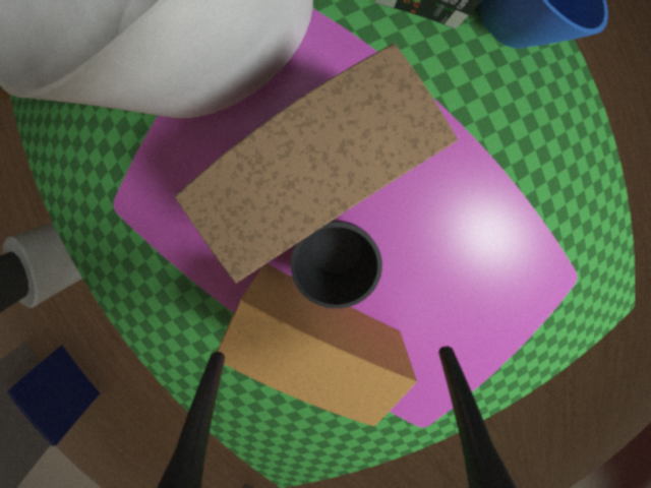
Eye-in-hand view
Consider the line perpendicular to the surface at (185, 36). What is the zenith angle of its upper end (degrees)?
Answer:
90°.
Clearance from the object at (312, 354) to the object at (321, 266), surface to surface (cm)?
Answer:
1 centimetre.
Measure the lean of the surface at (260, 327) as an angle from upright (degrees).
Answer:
90°.
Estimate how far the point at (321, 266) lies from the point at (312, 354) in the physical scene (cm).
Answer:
6 centimetres.
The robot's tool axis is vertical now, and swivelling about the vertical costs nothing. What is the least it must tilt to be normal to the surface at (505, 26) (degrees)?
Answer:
79°.
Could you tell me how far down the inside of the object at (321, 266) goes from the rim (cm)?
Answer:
3 centimetres.
